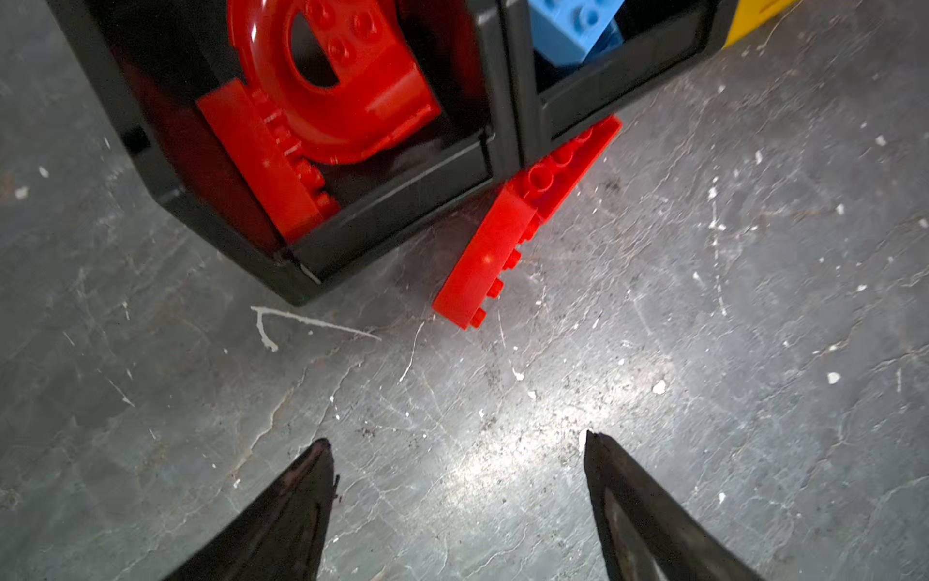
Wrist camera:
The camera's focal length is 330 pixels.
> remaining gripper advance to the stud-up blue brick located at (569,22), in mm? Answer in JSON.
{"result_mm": 108}
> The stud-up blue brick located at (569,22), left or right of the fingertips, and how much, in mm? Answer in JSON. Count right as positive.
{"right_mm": 47}
